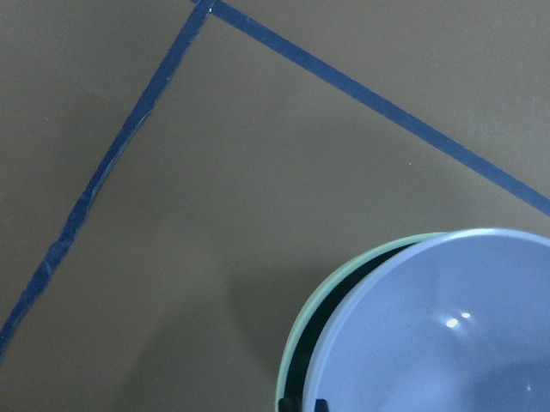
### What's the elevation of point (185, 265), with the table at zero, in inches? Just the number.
0.0

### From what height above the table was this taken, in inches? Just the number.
9.5

